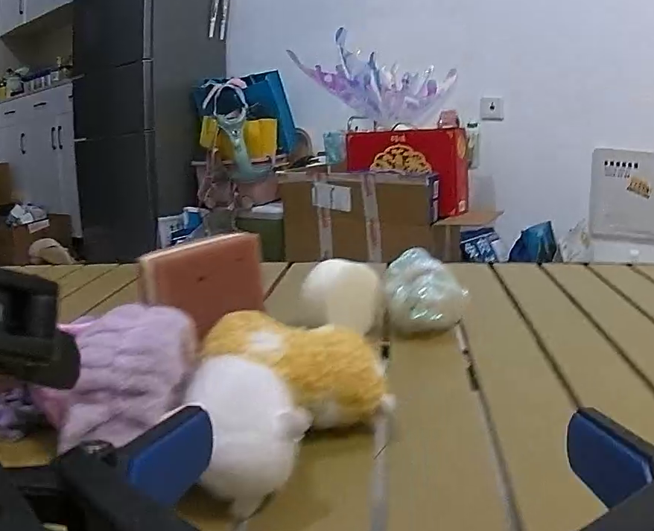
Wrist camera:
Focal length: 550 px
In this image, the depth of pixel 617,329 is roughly 0.41 m.
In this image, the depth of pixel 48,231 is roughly 2.73 m.
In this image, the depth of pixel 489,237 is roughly 1.95 m.
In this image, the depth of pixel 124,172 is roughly 2.22 m.
